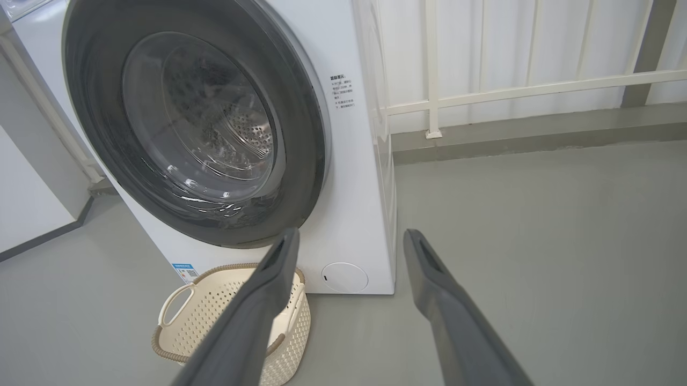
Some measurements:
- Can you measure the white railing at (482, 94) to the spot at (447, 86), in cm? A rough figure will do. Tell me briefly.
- Looks like 15 cm.
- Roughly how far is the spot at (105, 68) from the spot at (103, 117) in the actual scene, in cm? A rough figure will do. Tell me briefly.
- approx 9 cm
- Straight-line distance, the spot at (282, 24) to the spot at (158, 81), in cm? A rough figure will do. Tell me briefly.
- 27 cm
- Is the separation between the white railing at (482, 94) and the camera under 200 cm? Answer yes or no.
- yes
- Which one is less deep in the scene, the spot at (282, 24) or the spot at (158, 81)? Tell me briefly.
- Should be the spot at (282, 24).
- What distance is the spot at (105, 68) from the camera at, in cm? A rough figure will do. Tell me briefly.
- Depth: 41 cm.
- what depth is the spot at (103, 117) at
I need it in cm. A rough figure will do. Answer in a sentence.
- That's 45 cm.
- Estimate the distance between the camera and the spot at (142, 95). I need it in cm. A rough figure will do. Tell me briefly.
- Maybe 46 cm.
